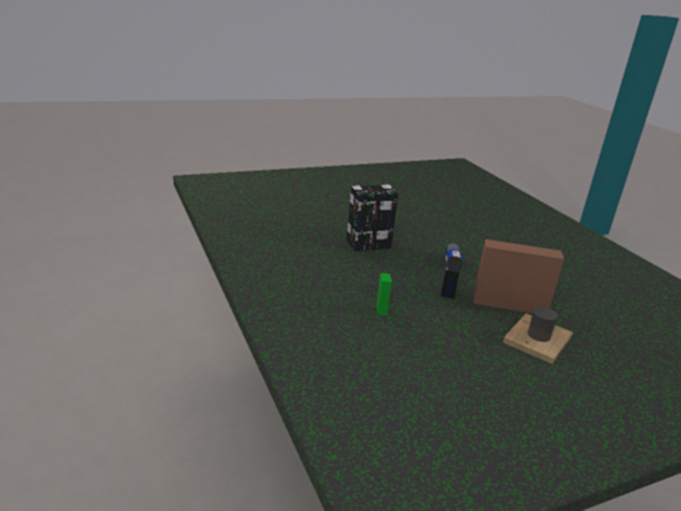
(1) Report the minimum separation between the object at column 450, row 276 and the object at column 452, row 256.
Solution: approx. 85 millimetres
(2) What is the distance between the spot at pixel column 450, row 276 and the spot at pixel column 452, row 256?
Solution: approx. 125 millimetres
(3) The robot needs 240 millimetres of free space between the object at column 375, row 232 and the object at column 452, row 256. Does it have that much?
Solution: no
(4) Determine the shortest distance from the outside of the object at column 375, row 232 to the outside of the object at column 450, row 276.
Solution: approx. 183 millimetres
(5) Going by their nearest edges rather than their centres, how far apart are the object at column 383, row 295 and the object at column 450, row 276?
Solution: approx. 124 millimetres
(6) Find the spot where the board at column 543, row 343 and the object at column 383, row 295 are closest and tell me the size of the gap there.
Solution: approx. 208 millimetres
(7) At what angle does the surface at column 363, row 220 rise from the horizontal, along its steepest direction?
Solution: approx. 89°
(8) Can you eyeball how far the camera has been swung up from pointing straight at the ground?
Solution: approx. 63°
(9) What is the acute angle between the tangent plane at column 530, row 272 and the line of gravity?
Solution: approx. 0°
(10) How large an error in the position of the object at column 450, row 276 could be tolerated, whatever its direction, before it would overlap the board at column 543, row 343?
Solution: approx. 130 millimetres
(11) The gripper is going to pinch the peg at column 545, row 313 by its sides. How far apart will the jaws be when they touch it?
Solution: approx. 41 millimetres
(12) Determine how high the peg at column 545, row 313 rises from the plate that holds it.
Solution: approx. 46 millimetres
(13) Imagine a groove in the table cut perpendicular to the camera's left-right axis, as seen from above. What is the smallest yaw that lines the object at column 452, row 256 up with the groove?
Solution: approx. 4°
